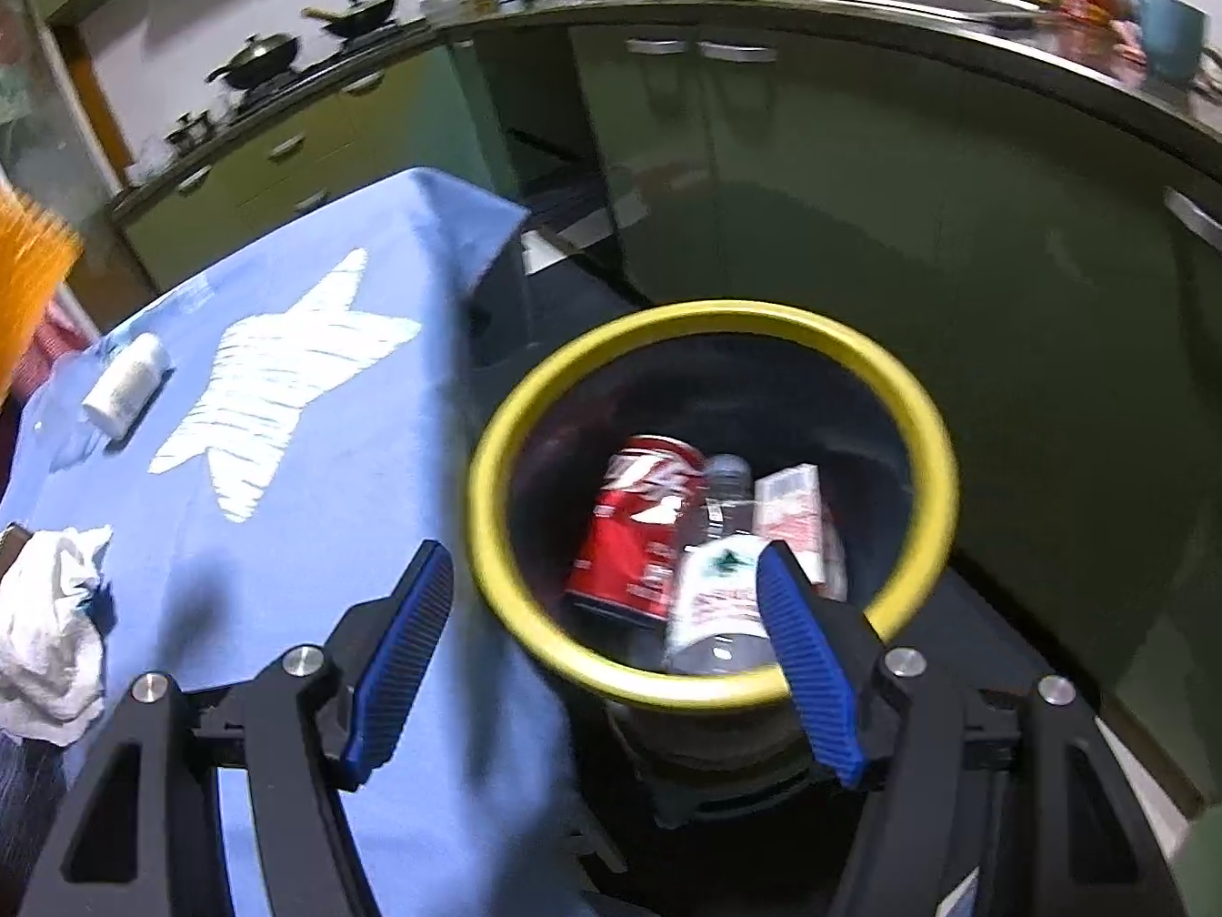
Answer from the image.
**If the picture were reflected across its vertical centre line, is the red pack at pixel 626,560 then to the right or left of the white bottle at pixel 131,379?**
left

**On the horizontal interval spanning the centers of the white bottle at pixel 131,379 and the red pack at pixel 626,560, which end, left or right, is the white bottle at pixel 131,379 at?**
left

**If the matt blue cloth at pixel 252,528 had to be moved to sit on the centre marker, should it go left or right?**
right

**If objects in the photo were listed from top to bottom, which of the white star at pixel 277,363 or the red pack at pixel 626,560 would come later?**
the red pack

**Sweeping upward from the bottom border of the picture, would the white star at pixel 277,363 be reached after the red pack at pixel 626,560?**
yes

